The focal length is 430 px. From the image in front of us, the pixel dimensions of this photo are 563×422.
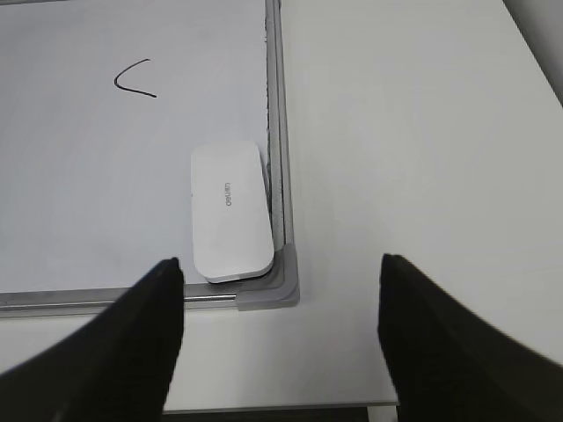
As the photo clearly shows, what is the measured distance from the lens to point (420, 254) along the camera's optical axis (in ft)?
1.146

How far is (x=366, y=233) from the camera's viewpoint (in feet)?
1.189

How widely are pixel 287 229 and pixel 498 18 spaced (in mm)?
384

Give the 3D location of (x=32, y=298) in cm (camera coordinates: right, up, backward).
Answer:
(-19.5, -8.0, -33.8)

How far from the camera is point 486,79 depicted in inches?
18.24

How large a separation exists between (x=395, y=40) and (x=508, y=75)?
129mm

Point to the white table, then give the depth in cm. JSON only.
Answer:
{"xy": [413, 157], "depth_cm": 40.7}

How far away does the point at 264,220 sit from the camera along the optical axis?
1.134 feet

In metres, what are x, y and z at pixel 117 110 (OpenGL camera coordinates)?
(-0.173, 0.088, -0.452)

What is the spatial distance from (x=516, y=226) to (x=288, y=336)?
209mm

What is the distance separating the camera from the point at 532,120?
42.7cm

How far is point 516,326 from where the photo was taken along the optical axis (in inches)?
12.35

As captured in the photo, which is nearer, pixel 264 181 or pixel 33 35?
pixel 264 181

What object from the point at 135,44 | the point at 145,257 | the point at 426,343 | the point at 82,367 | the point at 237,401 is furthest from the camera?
the point at 135,44

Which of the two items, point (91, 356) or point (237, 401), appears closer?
point (91, 356)

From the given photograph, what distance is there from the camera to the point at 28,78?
486mm

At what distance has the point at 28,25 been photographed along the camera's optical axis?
21.34 inches

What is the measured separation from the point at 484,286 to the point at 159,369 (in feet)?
0.976
